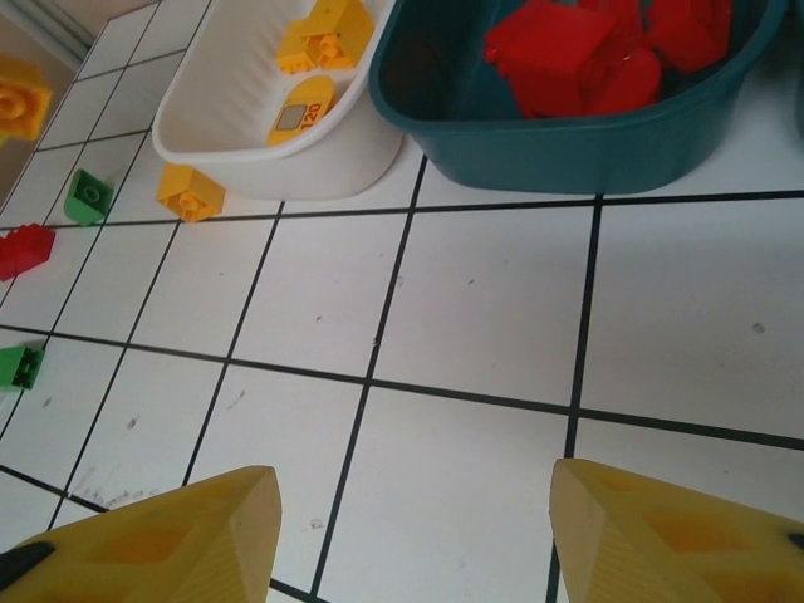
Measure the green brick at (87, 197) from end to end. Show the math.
True size ≈ 4.1 cm
Edge pixels: (77, 221), (97, 179)
Apparent size = √((97 − 77)² + (221 − 179)²) = 47 px
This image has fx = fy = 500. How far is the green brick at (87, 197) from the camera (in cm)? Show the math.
Distance from the camera = focal length × true size / apparent size = 500 × 4.1 / 47 = 43.6 cm
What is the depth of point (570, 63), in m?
0.200
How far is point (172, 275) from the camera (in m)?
0.352
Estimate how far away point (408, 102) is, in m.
0.253
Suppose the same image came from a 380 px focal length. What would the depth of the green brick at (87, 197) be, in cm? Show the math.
Distance from the camera = focal length × true size / apparent size = 380 × 4.1 / 47 = 33.1 cm
